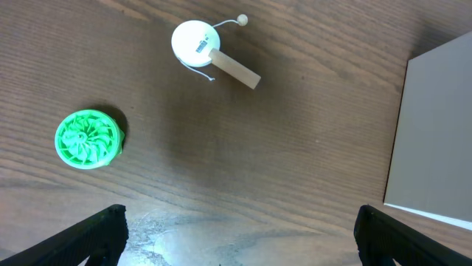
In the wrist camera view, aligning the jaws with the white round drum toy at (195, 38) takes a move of 0.043 metres left and 0.052 metres up.
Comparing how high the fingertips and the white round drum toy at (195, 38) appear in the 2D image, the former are lower.
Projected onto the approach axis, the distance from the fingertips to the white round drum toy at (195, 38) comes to 0.193 metres.
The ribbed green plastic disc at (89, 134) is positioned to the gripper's left.
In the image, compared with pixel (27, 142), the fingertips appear lower.
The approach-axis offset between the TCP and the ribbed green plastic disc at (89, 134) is 0.114 metres.
